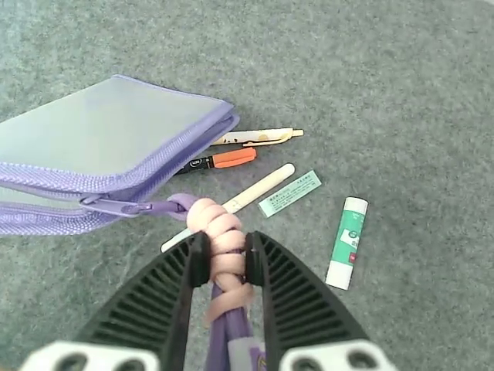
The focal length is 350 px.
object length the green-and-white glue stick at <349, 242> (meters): 0.083
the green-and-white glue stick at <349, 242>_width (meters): 0.020
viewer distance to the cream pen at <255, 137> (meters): 0.338
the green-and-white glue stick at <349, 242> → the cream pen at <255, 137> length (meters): 0.130
